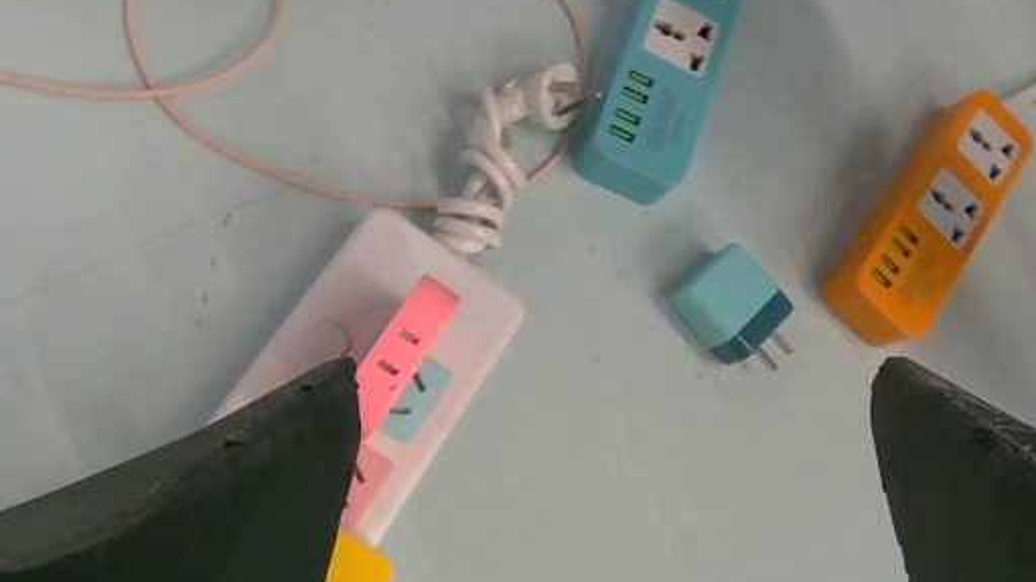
1. Using depth, how far is the white power strip at (x=333, y=327) from the orange power strip at (x=893, y=276)? In millimetres, please.
Approx. 271 mm
2. Grasp planning: width of the orange power strip at (x=893, y=276)? In millimetres, please.
Approx. 56 mm
3. Compare the depth of the white power strip at (x=333, y=327) and the orange power strip at (x=893, y=276); which is closer to the camera?
The white power strip
